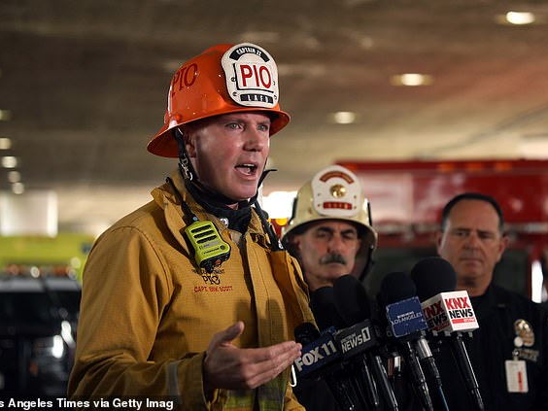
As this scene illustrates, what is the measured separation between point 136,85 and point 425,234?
11.8m

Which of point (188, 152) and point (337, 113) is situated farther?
point (337, 113)

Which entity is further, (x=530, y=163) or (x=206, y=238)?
(x=530, y=163)

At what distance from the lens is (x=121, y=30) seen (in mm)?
16176

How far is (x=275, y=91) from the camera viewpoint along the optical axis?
12.5 feet

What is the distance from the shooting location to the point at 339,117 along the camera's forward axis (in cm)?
2558

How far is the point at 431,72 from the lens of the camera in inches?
782

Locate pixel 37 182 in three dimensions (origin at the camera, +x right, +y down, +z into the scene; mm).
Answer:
(-9046, -892, 41922)

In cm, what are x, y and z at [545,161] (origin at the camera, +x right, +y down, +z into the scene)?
(256, -41, 1033)

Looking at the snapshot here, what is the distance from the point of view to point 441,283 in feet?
12.0

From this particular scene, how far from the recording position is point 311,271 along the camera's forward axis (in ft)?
20.4

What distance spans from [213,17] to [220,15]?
19 cm

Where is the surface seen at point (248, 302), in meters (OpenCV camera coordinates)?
(-0.08, 0.31, 3.55)

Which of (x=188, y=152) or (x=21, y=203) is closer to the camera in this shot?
(x=188, y=152)

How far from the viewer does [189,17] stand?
50.4ft

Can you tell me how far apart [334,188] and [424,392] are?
12.0 ft

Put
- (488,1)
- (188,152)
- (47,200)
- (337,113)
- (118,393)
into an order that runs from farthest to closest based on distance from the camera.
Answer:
(47,200) > (337,113) > (488,1) > (188,152) > (118,393)

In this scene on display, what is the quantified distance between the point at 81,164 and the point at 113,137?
7063 mm

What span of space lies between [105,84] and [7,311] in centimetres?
894

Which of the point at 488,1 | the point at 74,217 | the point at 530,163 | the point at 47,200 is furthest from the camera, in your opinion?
the point at 74,217

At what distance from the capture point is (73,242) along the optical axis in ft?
79.0

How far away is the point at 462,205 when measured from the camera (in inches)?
254

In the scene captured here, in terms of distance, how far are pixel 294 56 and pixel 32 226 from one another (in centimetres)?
3001
